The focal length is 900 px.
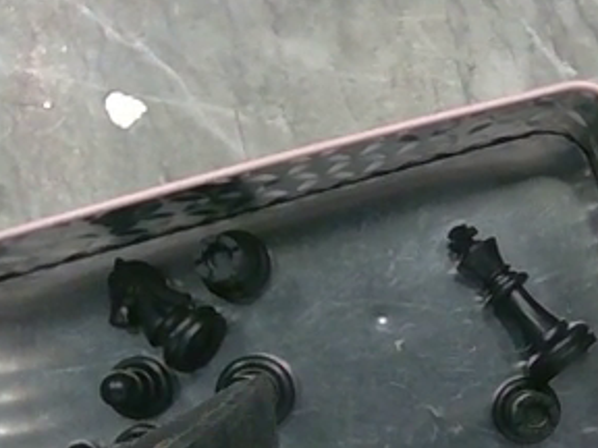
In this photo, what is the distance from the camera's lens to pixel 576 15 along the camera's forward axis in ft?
0.816

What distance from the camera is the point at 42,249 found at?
224mm

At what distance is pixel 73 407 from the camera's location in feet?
0.801

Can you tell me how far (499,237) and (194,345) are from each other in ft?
0.270

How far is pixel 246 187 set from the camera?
0.215m

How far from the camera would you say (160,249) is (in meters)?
0.246

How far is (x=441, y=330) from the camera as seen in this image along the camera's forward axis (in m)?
0.235

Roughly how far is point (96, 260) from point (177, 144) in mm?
37

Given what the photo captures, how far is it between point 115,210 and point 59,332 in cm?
5.7

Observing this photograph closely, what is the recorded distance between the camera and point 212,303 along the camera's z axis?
24.4 centimetres

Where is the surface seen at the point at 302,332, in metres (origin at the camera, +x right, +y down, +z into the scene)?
(0.001, 0.029, 0.240)

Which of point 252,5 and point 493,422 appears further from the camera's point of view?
point 252,5

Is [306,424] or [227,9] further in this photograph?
[227,9]

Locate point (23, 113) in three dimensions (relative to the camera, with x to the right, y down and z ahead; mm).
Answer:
(-70, -28, 262)

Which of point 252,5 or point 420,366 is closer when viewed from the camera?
point 420,366

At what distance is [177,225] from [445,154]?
7.0 cm

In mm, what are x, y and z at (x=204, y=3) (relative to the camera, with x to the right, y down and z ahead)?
(-24, -59, 261)

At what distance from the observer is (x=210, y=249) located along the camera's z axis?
235 mm

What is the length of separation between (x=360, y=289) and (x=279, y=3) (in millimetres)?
82

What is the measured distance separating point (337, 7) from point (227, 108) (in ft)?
0.135

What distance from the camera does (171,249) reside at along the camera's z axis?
9.70 inches
